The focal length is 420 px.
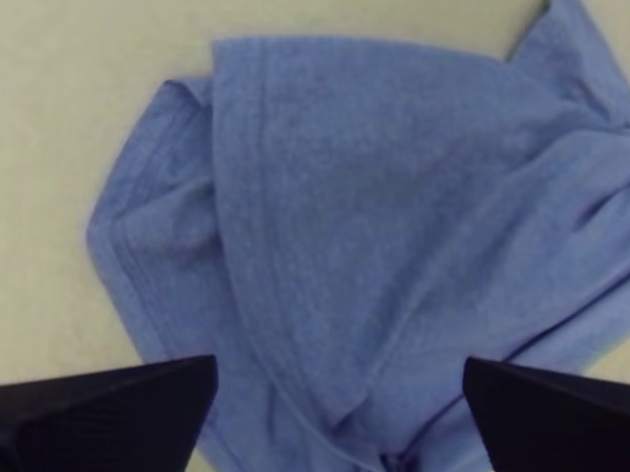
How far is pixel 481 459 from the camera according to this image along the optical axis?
0.252 m

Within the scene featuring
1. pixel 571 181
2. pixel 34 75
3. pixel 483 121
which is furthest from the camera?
pixel 571 181

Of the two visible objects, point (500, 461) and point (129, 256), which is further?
point (129, 256)

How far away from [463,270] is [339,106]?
0.115 m

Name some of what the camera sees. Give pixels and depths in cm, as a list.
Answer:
- t-shirt [393,192]: 21.3 cm

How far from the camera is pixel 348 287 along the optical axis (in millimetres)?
214

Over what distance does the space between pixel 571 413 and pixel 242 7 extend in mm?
205

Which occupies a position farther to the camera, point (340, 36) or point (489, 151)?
point (489, 151)

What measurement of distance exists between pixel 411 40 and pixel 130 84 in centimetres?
14.6

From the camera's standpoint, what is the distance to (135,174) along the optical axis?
18.2 cm

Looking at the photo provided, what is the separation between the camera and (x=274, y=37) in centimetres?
17.9

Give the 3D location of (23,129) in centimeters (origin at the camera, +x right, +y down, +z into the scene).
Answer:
(-14.0, -5.3, 16.2)

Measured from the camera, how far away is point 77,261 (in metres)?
0.179

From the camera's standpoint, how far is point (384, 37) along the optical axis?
8.03 inches

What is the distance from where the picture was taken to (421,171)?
0.215 metres

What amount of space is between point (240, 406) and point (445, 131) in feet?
0.603

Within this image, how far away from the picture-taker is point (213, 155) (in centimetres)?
18.5

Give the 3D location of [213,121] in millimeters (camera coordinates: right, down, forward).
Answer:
(-45, -51, 180)
